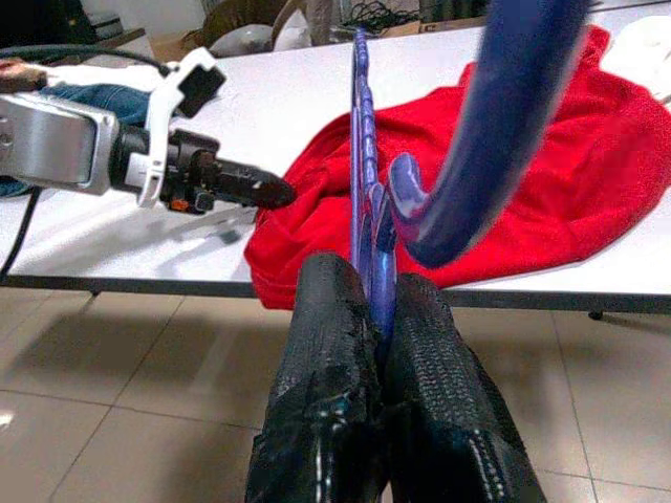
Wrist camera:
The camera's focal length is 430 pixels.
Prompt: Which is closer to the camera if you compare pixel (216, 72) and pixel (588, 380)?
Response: Pixel (216, 72) is nearer.

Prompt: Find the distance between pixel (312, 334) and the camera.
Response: The camera is 65 mm from pixel (312, 334).

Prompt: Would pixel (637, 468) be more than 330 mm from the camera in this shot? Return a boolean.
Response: true

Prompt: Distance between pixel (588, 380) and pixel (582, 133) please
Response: The distance is about 725 mm.

